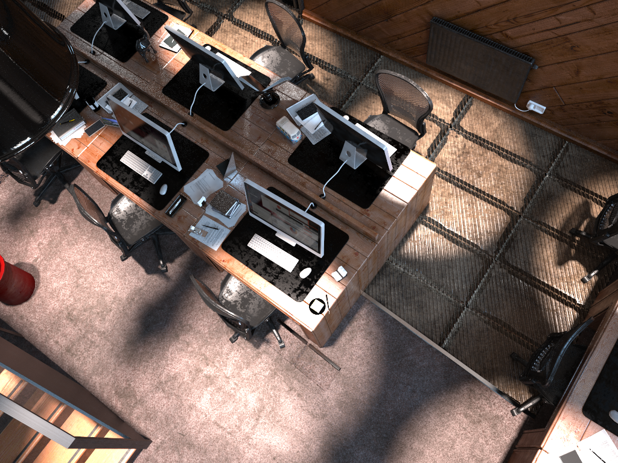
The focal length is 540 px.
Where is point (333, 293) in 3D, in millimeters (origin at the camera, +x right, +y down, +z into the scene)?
(190, 486, 4162)

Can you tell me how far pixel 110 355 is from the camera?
16.2 feet

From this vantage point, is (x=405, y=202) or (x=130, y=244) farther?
(x=130, y=244)

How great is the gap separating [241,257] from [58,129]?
224 centimetres

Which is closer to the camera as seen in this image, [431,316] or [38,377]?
[38,377]

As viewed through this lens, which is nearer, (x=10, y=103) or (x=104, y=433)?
(x=10, y=103)

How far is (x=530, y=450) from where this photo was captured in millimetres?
3774

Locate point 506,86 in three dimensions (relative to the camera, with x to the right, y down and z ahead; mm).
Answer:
(1870, -1378, 5080)

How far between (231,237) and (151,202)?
2.69ft

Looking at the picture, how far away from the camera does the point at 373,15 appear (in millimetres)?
5526

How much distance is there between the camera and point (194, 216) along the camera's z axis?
4563 mm

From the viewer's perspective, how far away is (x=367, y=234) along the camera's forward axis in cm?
425

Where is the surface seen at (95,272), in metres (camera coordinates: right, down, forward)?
(-2.11, 0.40, 5.28)

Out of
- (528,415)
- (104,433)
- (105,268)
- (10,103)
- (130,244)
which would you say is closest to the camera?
(10,103)

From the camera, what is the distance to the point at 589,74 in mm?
4489

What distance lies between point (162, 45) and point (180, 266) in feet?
7.17

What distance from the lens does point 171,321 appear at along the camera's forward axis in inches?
197

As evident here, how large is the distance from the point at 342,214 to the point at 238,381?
1.77 meters

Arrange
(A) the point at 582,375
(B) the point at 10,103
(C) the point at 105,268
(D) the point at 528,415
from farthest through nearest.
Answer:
(C) the point at 105,268
(D) the point at 528,415
(A) the point at 582,375
(B) the point at 10,103

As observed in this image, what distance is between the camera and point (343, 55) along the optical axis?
5.94 meters

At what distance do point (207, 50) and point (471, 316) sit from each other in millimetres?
3229

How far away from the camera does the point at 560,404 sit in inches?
148

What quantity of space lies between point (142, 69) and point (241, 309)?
259cm
